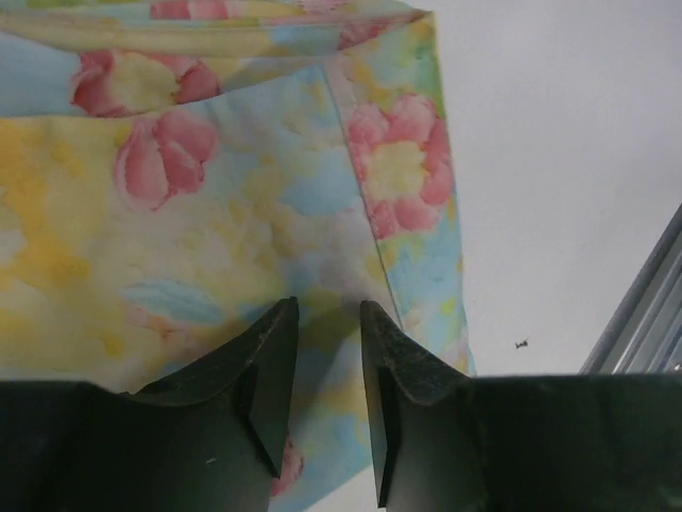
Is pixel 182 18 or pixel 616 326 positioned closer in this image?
pixel 182 18

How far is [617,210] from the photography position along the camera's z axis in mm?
299

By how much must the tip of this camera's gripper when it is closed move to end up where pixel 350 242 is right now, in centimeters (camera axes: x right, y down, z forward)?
(0.8, -2.3, 0.4)

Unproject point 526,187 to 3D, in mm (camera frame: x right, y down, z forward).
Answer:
(106, -43, 240)

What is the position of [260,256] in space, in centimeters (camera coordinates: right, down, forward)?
(-2.8, -0.2, 14.1)

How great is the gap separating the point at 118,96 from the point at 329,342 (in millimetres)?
105

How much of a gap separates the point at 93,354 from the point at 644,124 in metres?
0.37

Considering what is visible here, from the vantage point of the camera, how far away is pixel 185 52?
0.12 meters

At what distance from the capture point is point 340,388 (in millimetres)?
160

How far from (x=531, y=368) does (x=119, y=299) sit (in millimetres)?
245

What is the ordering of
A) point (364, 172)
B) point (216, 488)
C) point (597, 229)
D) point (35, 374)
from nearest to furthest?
point (216, 488) < point (35, 374) < point (364, 172) < point (597, 229)

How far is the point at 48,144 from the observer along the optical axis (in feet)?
0.36

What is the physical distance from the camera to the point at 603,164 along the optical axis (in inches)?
11.04

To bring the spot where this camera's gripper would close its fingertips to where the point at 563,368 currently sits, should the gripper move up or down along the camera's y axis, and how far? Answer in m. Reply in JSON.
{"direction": "down", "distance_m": 0.059}

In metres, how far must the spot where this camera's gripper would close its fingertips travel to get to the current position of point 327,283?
0.009

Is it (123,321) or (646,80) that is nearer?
(123,321)

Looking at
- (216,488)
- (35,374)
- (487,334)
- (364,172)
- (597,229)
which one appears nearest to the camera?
(216,488)

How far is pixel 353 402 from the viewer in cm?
16.2

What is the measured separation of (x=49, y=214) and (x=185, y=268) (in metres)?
0.04

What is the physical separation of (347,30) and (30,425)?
0.509 feet

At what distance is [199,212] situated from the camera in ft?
0.43

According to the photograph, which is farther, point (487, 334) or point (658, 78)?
point (658, 78)

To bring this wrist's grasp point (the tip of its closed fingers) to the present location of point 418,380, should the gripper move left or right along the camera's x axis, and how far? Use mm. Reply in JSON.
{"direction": "right", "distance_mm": 20}

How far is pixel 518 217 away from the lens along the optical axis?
0.24m

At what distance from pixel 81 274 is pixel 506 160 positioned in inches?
8.08

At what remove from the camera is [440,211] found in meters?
0.17

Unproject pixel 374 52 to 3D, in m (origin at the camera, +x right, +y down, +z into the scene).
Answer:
(0.011, -0.078, 0.154)
